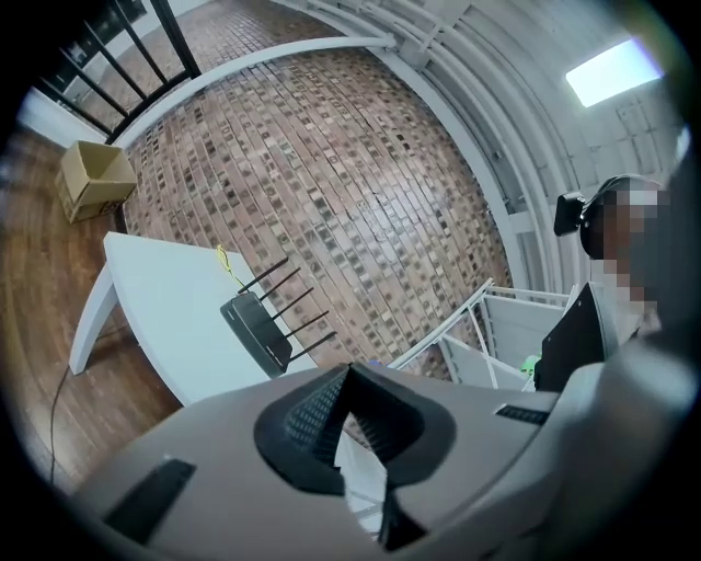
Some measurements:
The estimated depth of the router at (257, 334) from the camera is 414 millimetres.
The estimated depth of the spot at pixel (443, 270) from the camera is 972 millimetres.
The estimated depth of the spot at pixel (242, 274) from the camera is 632 millimetres.
